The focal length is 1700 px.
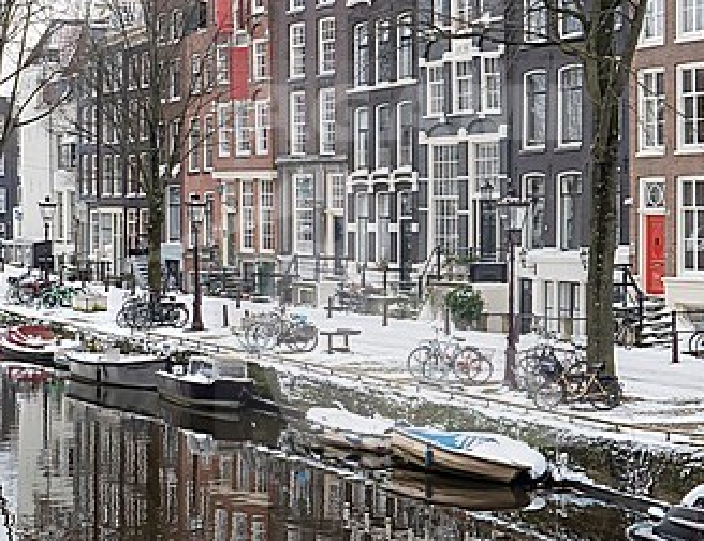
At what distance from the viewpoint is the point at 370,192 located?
5513 centimetres

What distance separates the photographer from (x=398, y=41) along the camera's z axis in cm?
5224

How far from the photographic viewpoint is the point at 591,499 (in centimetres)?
2561

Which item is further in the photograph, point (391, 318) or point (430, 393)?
point (391, 318)

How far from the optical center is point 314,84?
194 ft

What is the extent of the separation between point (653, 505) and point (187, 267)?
42245 millimetres

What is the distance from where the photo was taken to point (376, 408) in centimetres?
3190

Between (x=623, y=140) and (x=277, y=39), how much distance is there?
22.0 metres

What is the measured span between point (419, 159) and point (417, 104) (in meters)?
1.71

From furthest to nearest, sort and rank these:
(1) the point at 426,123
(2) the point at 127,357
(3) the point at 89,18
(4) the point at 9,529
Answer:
1. (3) the point at 89,18
2. (1) the point at 426,123
3. (2) the point at 127,357
4. (4) the point at 9,529

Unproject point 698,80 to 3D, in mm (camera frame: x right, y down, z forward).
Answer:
(7986, -4376, 39137)

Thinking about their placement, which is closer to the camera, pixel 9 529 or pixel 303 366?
pixel 9 529

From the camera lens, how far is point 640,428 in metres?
25.2

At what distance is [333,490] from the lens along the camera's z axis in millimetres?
28134

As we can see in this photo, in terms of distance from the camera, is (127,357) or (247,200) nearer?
(127,357)

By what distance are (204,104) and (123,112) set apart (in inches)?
322

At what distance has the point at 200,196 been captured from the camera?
67692 mm

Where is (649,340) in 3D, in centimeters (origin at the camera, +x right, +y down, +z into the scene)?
(661, 155, 3786)

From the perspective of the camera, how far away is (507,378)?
102ft

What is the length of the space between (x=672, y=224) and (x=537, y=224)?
5.81m

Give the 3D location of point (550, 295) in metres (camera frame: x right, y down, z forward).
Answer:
(5.14, 0.64, 44.05)

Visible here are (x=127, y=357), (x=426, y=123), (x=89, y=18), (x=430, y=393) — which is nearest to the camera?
(x=430, y=393)

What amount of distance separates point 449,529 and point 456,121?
1008 inches
